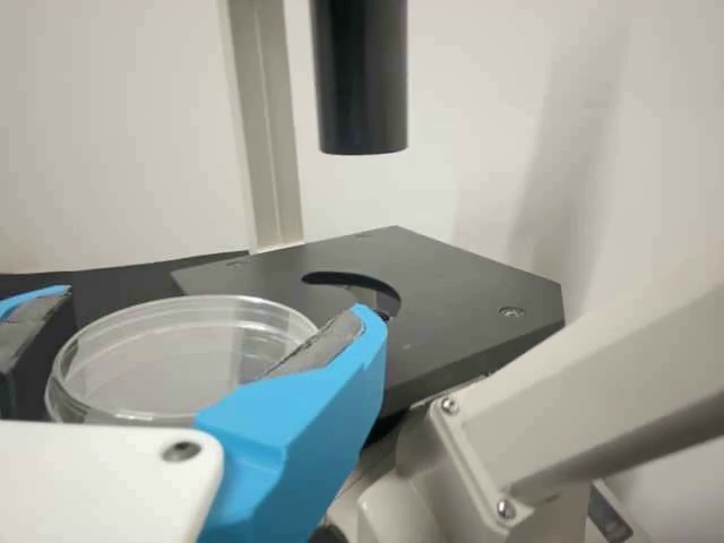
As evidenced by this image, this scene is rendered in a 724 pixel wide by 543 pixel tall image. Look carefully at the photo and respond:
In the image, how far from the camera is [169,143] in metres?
0.957

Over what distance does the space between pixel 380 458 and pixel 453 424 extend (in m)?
0.097

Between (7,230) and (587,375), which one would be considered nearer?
(587,375)

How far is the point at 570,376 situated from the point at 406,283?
166 mm

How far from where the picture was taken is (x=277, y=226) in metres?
0.425

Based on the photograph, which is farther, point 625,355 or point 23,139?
point 23,139

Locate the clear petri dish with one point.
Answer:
(171,356)

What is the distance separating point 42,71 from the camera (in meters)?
0.872

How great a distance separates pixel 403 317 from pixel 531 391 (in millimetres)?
106

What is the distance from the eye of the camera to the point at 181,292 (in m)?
0.319

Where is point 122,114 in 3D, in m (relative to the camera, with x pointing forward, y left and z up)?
(0.924, 0.446, 0.289)

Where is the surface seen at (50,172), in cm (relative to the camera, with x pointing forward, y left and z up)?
(93.5, 58.6, 18.4)

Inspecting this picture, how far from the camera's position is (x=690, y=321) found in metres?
0.119

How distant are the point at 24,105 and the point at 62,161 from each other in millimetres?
108

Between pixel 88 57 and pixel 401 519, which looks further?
pixel 88 57

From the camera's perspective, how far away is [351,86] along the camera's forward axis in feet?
0.806

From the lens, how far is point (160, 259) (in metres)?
1.034

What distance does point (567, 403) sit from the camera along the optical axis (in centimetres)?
15.5
